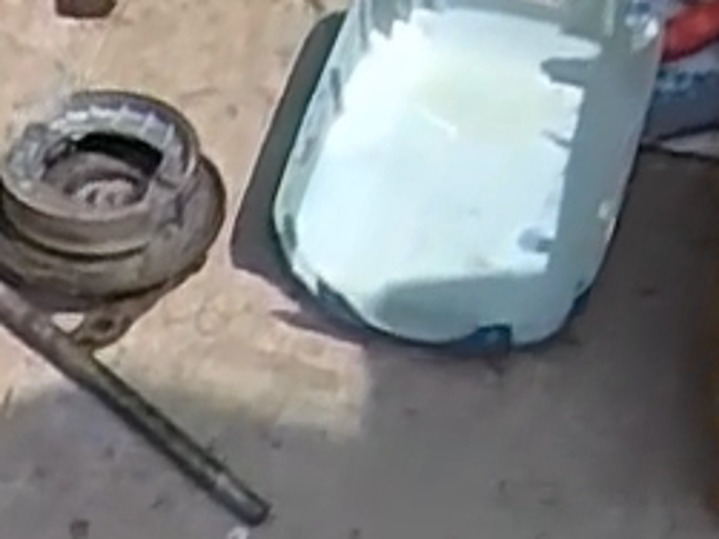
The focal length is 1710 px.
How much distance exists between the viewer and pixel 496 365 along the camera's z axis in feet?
2.98

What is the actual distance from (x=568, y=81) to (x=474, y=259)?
138mm

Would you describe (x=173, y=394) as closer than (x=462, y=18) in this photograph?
Yes

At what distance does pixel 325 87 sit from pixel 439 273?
12.7cm

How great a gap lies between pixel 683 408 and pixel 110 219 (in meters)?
0.32

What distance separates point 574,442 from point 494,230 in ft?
0.46

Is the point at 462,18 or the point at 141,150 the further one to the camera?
the point at 462,18

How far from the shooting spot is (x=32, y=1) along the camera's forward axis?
105.9 cm

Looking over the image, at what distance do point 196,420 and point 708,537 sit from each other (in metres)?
0.27

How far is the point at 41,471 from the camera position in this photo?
0.86 meters

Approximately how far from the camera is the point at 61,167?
0.95 metres

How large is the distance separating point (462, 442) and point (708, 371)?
0.439 feet

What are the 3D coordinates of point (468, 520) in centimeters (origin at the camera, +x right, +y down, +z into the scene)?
(5.5, 12.7, 86.4)

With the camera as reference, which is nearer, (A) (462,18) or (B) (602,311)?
(B) (602,311)

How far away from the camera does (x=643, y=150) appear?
39.81 inches

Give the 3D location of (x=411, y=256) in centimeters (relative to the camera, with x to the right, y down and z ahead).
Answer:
(2.9, -0.7, 95.3)

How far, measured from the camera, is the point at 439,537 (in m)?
0.86

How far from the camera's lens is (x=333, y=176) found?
3.186 ft

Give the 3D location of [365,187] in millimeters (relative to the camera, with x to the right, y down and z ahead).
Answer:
(3, -46, 974)

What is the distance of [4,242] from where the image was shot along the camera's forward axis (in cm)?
91.5

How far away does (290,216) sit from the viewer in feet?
3.01
